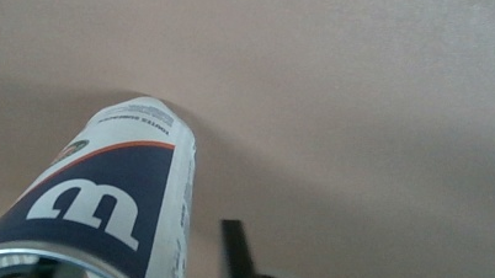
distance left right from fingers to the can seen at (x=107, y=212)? 0.014 m left
